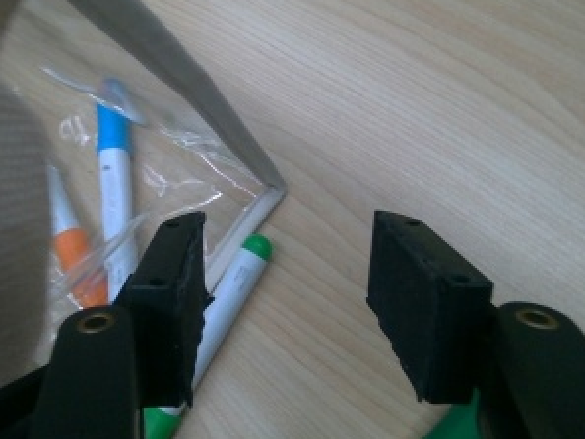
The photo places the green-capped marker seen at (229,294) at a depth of 19.4 cm.
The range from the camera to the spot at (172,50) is 10.7 cm.
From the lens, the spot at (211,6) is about 25.3 cm away.
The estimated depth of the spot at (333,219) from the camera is 21.4 cm.
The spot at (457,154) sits 21.7 cm from the camera.
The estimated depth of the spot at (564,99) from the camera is 22.0 cm.
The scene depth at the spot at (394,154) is 22.0 cm.
